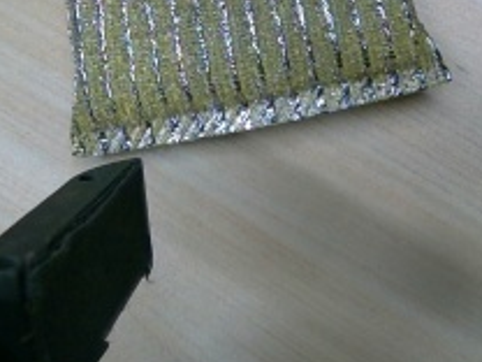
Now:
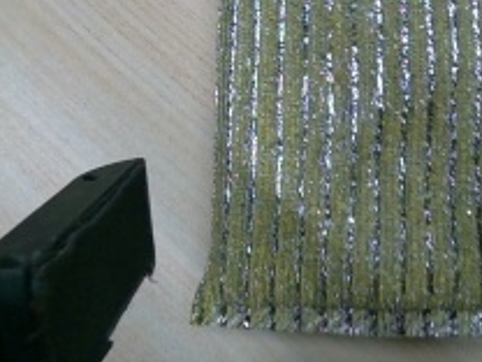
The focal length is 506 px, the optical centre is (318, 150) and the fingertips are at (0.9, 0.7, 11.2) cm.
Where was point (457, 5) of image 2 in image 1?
out of view
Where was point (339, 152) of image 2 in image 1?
out of view
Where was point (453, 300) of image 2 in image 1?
[312, 72]
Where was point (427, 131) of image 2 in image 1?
out of view
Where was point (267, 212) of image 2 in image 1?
[117, 23]
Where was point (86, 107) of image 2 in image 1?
out of view
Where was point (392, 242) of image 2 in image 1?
[242, 26]
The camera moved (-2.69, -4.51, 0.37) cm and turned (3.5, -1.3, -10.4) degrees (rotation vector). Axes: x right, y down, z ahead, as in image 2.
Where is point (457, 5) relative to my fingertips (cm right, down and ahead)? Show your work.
Same point in image 1: out of view, so can't triangulate
Depth by eye ~ 14.4 cm
Right of the camera = (x - centre x) * depth / focal length = (457 - 318) * 14.4 / 506 = 4.0 cm
Down from the camera = (y - centre y) * depth / focal length = (5 - 150) * 14.4 / 506 = -4.1 cm
From the fingertips = (right, down, depth) - fingertips = (4.0, -4.1, 14.4) - (0.9, 0.7, 11.2) = (3.1, -4.8, 3.2) cm
Between the fingers? no
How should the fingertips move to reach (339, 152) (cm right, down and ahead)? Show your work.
Same point in image 1: out of view, so can't triangulate
Depth by eye ~ 14.0 cm
Right of the camera = (x - centre x) * depth / focal length = (339 - 318) * 14.0 / 506 = 0.6 cm
Down from the camera = (y - centre y) * depth / focal length = (152 - 150) * 14.0 / 506 = 0.1 cm
From the fingertips = (right, down, depth) - fingertips = (0.6, 0.1, 14.0) - (0.9, 0.7, 11.2) = (-0.3, -0.6, 2.8) cm
Between the fingers? no
